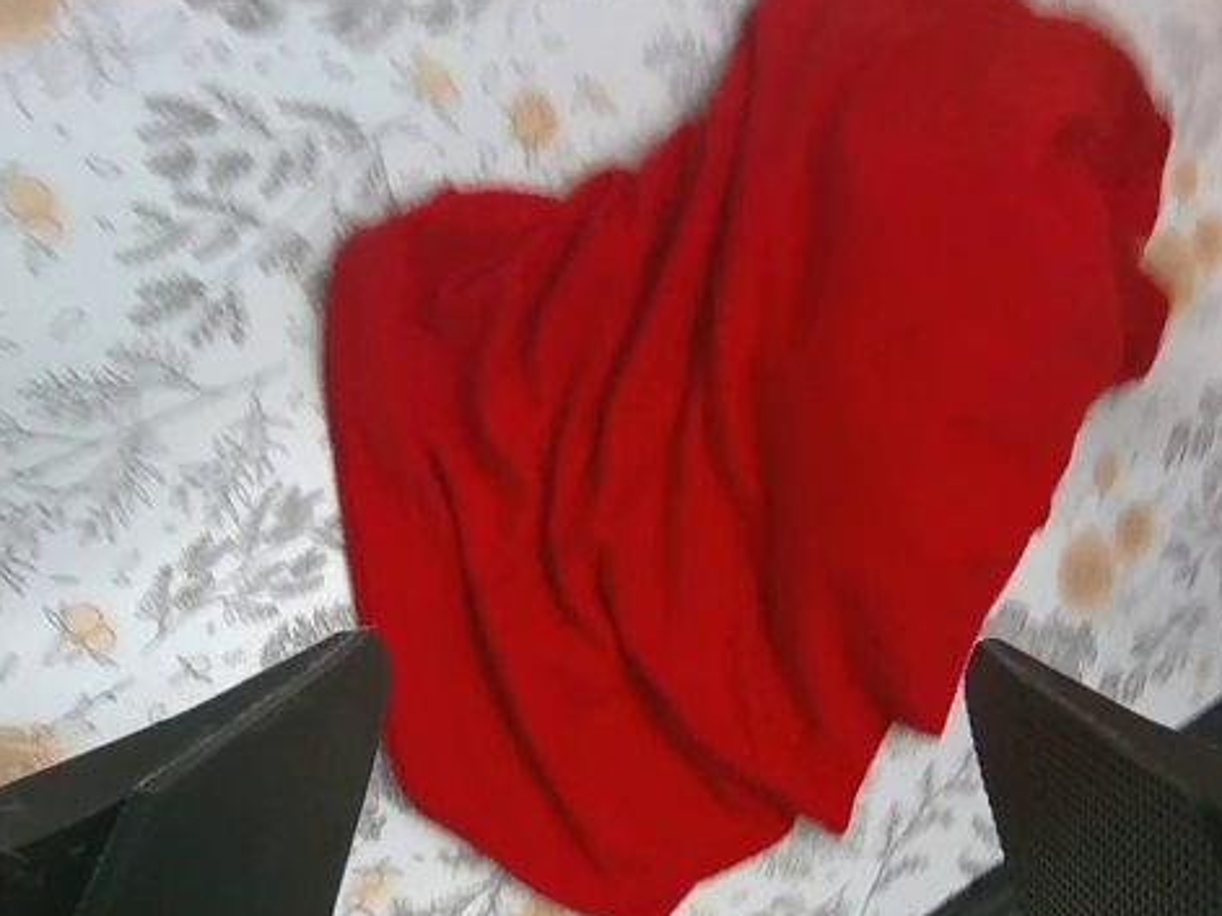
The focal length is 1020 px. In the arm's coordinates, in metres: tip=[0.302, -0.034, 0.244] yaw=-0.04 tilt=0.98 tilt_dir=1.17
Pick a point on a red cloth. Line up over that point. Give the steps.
Red cloth: at (706, 429)
Where the gripper would land: (365, 590)
Gap right in the picture ~ 0.131 m
Gap up in the picture ~ 0.062 m
Picture right, in the arm's axes = (cos(yaw), sin(yaw)) = (cos(-0.04), sin(-0.04)) = (0.999, -0.040)
Picture up, in the arm's axes = (-sin(yaw), cos(yaw)) = (0.040, 0.999)
Move = gap right * picture right + gap up * picture up = 0.131 * (0.999, -0.040) + 0.062 * (0.040, 0.999) = (0.133, 0.057) m
Goal = tip + move = (0.302, -0.034) + (0.133, 0.057) = (0.435, 0.023) m
Distance to move = sqrt(0.133**2 + 0.057**2) = 0.145 m
Lined up already (within 0.02 m)? 0.145 >= 0.02, so no
